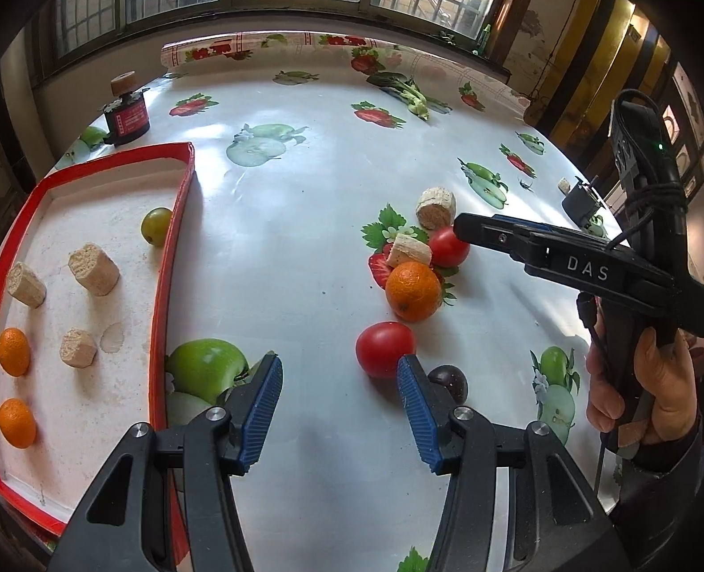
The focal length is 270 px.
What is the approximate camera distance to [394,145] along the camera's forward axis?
29.4 cm

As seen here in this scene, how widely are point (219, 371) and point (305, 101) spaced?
1.202ft

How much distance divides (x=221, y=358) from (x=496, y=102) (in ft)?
2.599

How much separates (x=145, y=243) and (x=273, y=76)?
410 mm

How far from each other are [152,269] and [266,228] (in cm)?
9.0

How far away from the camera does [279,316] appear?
160 millimetres

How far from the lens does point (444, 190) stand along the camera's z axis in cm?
20.6

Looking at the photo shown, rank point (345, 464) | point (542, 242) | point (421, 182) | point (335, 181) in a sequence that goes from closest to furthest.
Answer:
point (542, 242) → point (345, 464) → point (335, 181) → point (421, 182)

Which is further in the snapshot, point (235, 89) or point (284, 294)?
point (235, 89)

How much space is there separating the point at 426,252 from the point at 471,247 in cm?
7.5

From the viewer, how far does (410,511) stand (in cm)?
11.4

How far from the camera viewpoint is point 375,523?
0.353ft

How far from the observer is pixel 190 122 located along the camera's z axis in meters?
0.257

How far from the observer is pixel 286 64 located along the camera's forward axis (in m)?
0.402

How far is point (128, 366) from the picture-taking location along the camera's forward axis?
11.7 centimetres

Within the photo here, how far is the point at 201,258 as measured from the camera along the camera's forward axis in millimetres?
168

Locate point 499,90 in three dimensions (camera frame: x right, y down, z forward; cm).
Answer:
(38.5, -50.0, 49.4)

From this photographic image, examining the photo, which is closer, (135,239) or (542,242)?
(542,242)

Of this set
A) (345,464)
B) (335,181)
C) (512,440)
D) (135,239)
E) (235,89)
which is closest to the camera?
(512,440)

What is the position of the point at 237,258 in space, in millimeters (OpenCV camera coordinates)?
(-77, -19, 174)

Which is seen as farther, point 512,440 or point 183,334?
point 183,334

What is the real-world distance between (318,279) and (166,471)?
0.466 feet

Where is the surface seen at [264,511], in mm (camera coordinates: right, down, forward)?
(-44, 117, 100)
